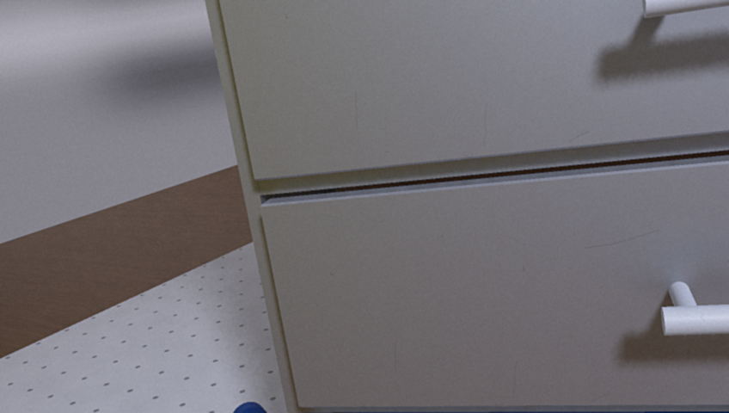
Taking depth into account, the point at x=541, y=5 and the point at x=694, y=364 are 16.5 cm apart.
Taking depth into account, the point at x=528, y=194 and the point at x=627, y=405 are 10.7 cm apart.
Taking depth into account, the point at x=563, y=67 and the point at x=435, y=372 are 15.1 cm apart.
Seen from the camera, the point at x=563, y=67 lies at a depth of 28.7 cm.
